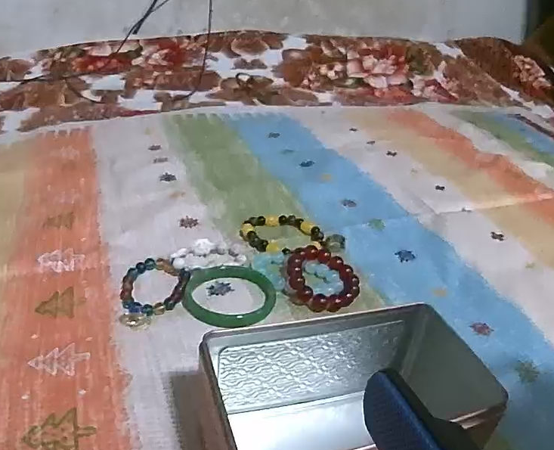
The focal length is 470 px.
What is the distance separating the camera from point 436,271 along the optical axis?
438 millimetres

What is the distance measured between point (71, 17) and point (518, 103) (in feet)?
3.998

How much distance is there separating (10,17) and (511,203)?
3.850ft

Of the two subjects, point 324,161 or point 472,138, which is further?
point 472,138

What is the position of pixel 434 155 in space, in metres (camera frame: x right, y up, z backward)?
(0.256, 0.111, -0.714)

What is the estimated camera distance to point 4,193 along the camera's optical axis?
0.507 meters

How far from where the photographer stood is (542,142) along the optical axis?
89.7 cm

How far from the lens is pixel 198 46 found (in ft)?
3.612

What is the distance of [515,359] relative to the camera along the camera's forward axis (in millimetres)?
328

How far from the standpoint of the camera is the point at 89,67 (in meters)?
0.999

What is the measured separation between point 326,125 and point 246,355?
24.07 inches

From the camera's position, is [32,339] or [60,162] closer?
[32,339]

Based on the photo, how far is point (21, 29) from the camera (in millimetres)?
989

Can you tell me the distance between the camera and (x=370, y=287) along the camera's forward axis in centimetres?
41.0

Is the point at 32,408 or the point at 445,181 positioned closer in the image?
the point at 32,408

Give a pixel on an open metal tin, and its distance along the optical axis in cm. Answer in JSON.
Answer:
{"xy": [350, 389], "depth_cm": 28.9}

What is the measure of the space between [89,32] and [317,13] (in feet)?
2.055

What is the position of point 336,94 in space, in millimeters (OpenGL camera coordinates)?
(141, 288, -1011)

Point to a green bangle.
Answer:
(230, 296)
